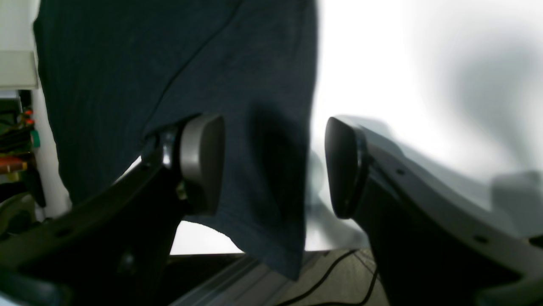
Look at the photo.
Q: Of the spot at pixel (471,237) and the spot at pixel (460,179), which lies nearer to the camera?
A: the spot at pixel (471,237)
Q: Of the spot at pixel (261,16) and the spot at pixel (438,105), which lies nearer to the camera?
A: the spot at pixel (438,105)
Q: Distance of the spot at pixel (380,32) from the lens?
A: 98 mm
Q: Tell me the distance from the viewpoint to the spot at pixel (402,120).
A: 100 mm
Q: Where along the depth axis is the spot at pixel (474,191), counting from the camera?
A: 91 mm
